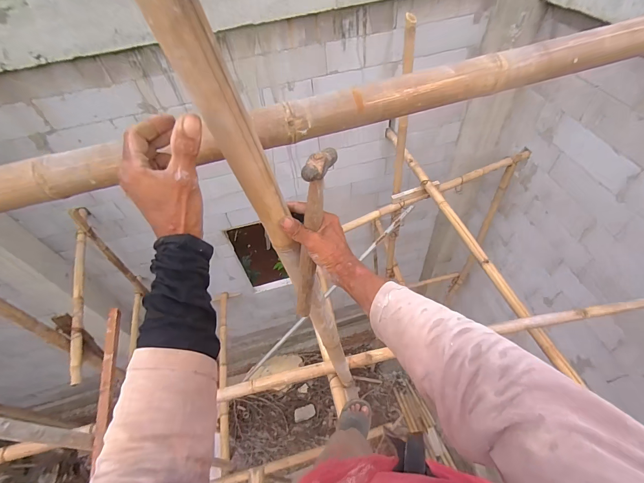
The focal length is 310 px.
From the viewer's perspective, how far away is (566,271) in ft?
6.989

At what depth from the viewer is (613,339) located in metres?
1.934

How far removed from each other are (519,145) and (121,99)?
2664 mm

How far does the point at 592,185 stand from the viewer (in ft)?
5.885

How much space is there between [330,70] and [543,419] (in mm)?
2079

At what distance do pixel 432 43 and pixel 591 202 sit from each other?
1343 millimetres

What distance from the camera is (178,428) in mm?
286

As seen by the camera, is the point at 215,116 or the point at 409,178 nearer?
the point at 215,116

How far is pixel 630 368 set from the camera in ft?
6.136

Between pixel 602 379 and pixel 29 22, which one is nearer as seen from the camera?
pixel 29 22

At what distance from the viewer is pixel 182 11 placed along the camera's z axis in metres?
0.237

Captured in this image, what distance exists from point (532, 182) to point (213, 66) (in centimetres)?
248.7

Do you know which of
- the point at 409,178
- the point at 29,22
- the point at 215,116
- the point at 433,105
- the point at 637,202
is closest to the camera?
the point at 215,116

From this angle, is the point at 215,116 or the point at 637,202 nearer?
the point at 215,116

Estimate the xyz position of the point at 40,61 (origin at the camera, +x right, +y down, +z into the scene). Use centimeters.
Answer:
(-131.7, -84.1, 145.0)

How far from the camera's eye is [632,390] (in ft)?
6.172

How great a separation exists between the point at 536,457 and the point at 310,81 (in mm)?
2105

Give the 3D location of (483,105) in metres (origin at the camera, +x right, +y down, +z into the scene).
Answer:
(1.179, -0.998, 2.265)

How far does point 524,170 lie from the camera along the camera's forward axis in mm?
2207

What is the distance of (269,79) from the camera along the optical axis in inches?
73.41

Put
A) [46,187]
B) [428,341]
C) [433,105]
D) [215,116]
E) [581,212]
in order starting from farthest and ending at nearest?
[581,212] → [433,105] → [46,187] → [428,341] → [215,116]

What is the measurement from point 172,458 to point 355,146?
2468 millimetres

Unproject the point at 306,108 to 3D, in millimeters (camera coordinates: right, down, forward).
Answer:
(-25, -212, 495)
